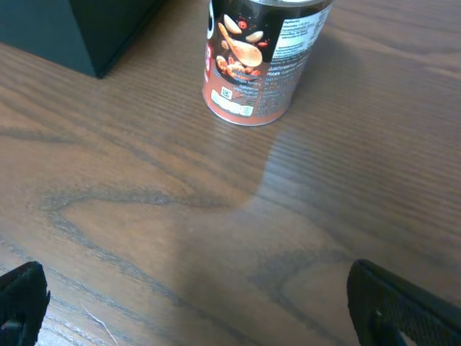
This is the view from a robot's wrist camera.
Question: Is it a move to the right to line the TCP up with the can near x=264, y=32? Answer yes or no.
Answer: Yes

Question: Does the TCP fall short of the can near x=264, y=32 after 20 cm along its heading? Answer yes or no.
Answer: No

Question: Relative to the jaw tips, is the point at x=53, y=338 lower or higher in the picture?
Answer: Lower

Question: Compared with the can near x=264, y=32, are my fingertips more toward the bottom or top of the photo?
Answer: Bottom

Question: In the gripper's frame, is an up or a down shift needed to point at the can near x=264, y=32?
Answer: Up

